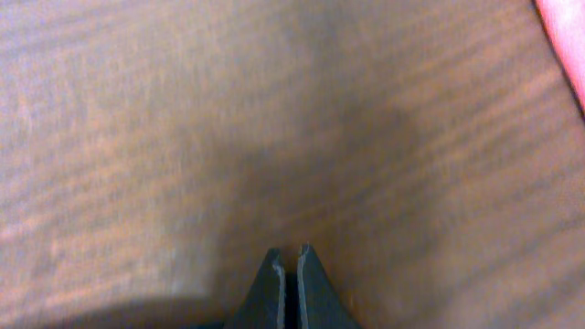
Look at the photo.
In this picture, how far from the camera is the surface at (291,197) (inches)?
4.1
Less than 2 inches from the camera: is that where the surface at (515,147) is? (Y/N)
N.
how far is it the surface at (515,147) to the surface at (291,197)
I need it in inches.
3.2
